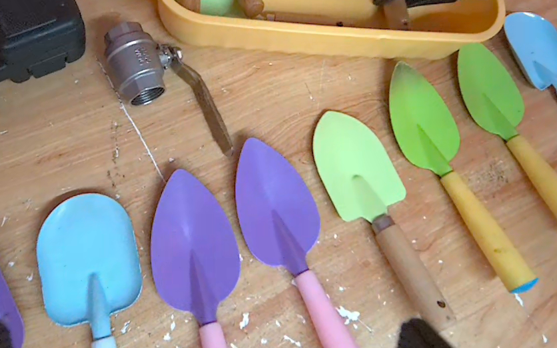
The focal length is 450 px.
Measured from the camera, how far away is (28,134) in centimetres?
35.7

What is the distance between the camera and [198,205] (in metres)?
0.38

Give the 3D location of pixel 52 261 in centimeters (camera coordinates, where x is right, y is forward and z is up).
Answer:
(-17.1, 32.9, -6.1)

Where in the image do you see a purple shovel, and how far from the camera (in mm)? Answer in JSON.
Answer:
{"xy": [195, 249], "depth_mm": 376}

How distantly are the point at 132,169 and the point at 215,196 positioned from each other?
75 millimetres

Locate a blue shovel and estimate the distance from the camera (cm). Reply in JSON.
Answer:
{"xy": [88, 249], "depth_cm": 34.0}

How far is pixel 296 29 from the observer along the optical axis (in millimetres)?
384

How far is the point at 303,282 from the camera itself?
1.284 feet

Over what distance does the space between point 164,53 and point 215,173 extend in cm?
11.2

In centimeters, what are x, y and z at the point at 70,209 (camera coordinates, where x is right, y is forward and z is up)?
(-16.7, 34.6, -2.6)

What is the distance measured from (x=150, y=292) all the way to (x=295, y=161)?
16.8cm

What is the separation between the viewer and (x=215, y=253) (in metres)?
0.38

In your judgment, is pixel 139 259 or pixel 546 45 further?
pixel 546 45

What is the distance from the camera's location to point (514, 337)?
0.46 meters

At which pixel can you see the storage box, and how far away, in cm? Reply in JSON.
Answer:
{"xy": [316, 41], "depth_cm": 40.8}

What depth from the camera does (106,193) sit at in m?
0.37

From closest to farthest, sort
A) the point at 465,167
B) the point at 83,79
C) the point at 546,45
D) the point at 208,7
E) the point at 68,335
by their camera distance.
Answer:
the point at 68,335
the point at 83,79
the point at 208,7
the point at 465,167
the point at 546,45

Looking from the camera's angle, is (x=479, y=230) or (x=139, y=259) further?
(x=479, y=230)

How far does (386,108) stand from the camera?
480 millimetres

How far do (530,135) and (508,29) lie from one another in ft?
0.37
